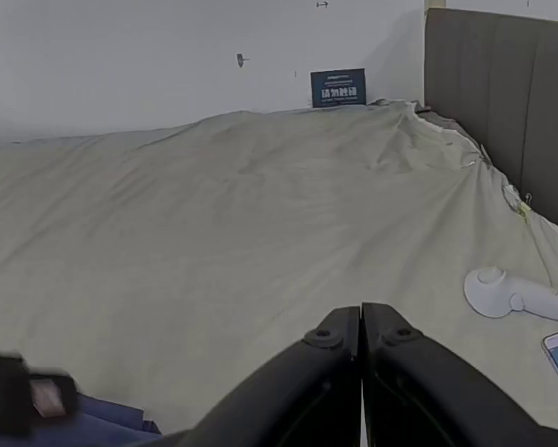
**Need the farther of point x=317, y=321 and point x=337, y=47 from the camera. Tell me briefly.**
Point x=337, y=47 is more distant.

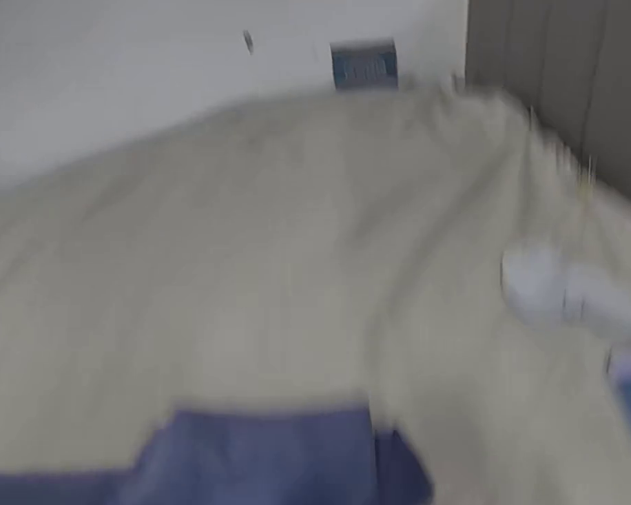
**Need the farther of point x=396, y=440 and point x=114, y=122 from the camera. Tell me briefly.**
Point x=114, y=122 is more distant.

